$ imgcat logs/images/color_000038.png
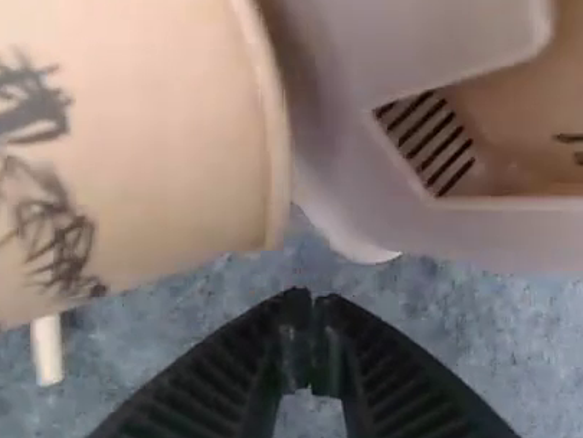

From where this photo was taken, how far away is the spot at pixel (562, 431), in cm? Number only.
20.9
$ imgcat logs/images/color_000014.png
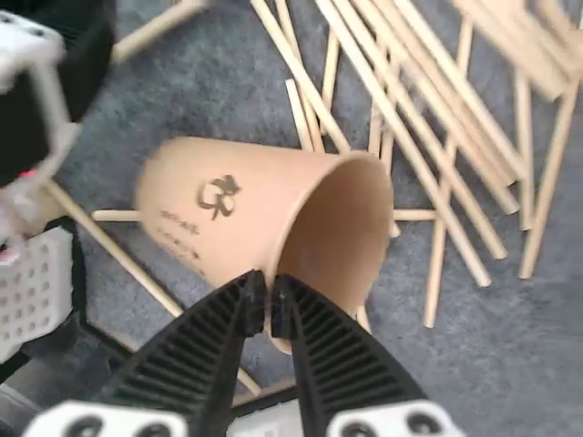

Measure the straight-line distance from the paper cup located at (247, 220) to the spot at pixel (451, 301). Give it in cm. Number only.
15.1
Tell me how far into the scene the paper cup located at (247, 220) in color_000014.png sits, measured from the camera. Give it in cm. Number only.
15.2
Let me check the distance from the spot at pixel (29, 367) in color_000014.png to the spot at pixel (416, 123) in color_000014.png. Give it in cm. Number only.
27.7
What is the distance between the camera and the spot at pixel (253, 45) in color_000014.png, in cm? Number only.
21.5
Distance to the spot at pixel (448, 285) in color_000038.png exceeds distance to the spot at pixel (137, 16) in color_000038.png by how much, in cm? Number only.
10.5
